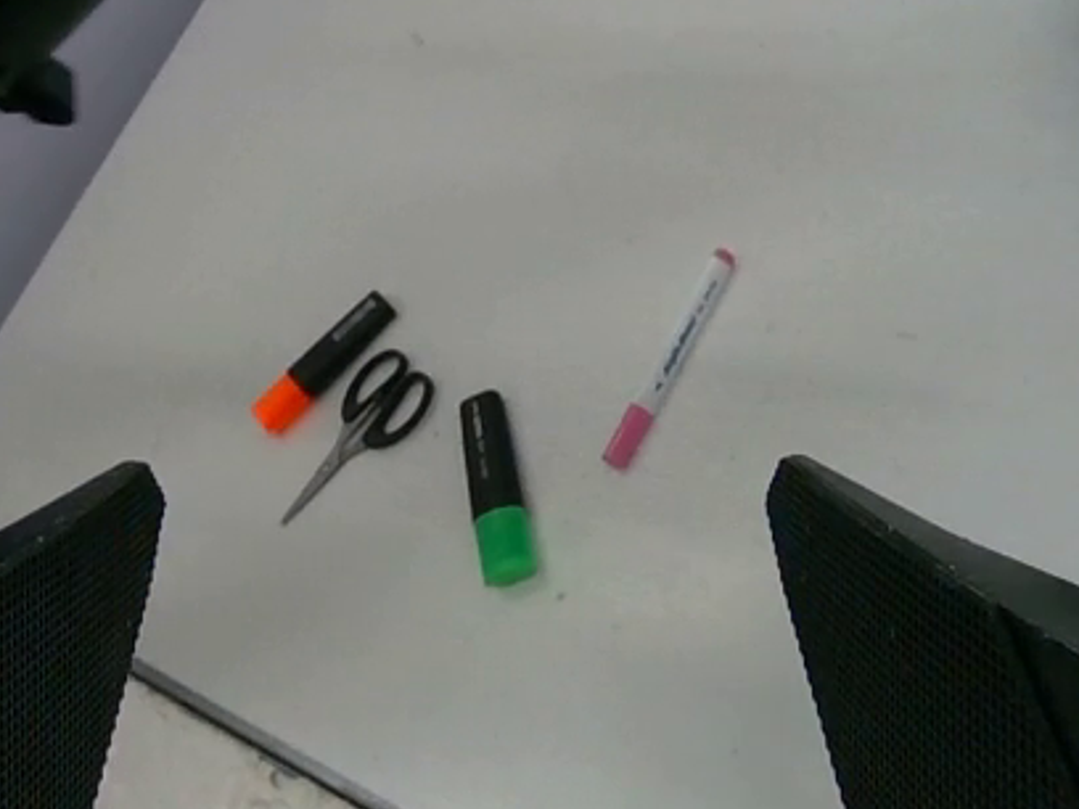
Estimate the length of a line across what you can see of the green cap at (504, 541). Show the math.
Physical span ≈ 3.6 cm
Endpoints: (500, 508), (511, 584)
Span in the image = sqrt((511 - 500)^2 + (584 - 508)^2) = 77 px
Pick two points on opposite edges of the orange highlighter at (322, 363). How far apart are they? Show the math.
Physical span ≈ 10.3 cm
Endpoints: (261, 425), (385, 302)
Span in the image = sqrt((385 - 261)^2 + (425 - 302)^2) = 175 px
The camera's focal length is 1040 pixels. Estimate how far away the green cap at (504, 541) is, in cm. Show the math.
Depth = focal length * physical span / span in the image = 1040 * 3.6 / 77 = 48.6 cm
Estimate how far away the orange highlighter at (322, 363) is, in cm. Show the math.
Depth = focal length * physical span / span in the image = 1040 * 10.3 / 175 = 61.2 cm
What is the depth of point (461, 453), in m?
0.549
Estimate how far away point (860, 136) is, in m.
0.522
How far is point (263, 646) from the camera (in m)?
0.552
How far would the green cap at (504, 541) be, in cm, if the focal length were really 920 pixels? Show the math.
Depth = focal length * physical span / span in the image = 920 * 3.6 / 77 = 43.0 cm
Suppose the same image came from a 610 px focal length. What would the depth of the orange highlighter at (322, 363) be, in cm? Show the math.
Depth = focal length * physical span / span in the image = 610 * 10.3 / 175 = 35.9 cm
